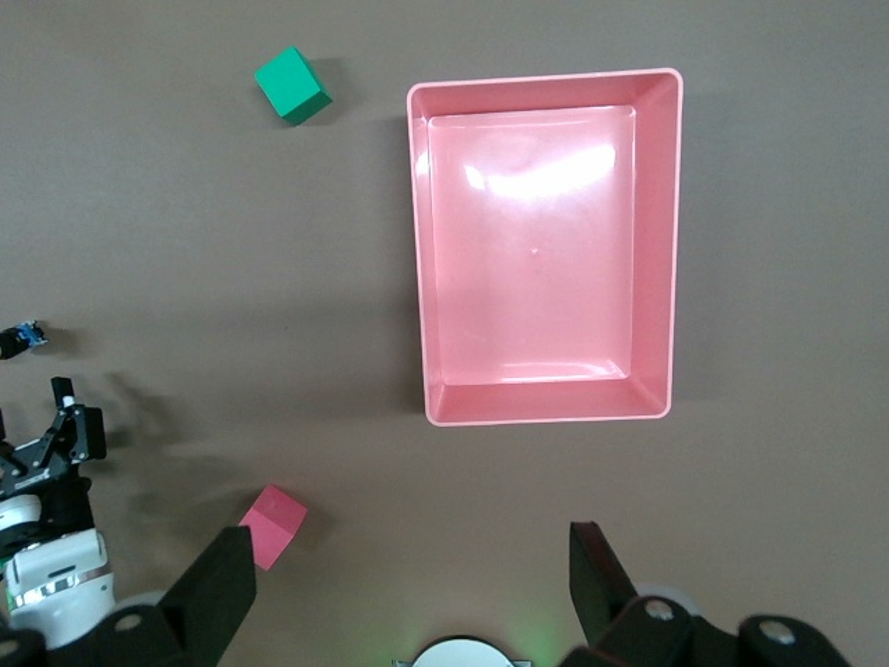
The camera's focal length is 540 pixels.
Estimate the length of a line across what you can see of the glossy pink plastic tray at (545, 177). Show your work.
Actual size: about 32.7 cm
Opposite edges: (543, 78), (556, 419)
Size in the image = sqrt((556 - 543)^2 + (419 - 78)^2) = 341 px
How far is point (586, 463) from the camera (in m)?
0.649
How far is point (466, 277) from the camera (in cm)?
60.5
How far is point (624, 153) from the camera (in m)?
0.567
